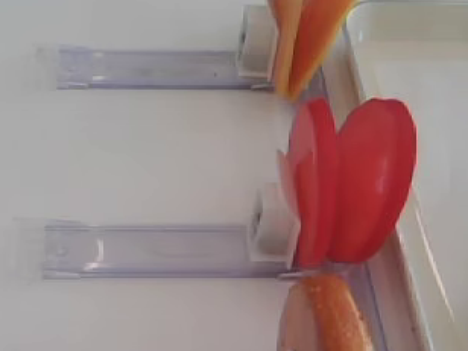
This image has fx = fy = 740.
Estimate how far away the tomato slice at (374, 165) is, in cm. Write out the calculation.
True size ≈ 7.5 cm
Opposite edges: (366, 259), (381, 100)
Size in pixels = √((381 − 366)² + (259 − 100)²) = 160 px
Depth = focal length × true size / size in pixels = 740 × 7.5 / 160 = 34.7 cm
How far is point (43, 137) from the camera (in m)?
0.439
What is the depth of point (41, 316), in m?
0.366
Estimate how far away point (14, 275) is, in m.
0.380
